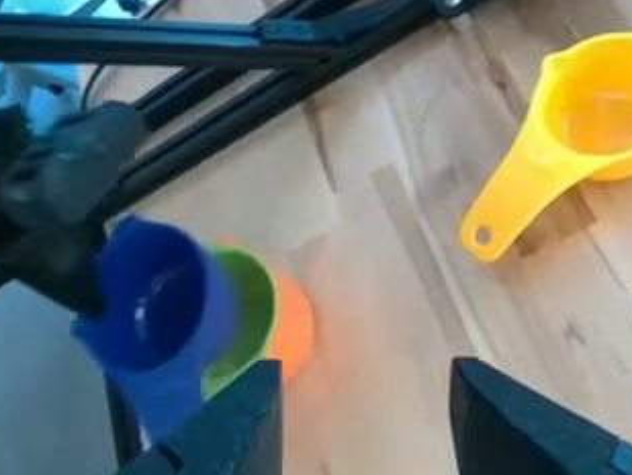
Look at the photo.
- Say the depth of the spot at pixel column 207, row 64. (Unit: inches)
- 16.8in
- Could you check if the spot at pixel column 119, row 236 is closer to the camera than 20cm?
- no
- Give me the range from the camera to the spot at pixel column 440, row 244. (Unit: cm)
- 39.1cm
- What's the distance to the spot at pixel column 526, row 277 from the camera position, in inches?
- 14.2in
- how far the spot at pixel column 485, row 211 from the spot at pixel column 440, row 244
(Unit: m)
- 0.047m
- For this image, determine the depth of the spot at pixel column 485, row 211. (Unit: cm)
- 35.1cm
